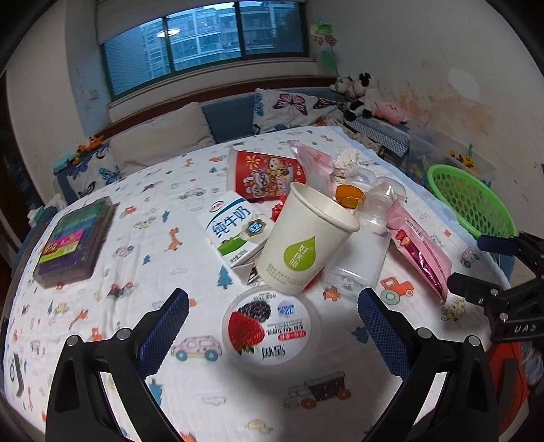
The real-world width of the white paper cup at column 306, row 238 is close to 0.05 m.
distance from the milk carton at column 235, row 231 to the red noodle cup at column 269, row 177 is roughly 0.11 m
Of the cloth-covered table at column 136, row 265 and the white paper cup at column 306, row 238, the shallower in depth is the white paper cup.
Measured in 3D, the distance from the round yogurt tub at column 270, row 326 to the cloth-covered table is 0.22 m.
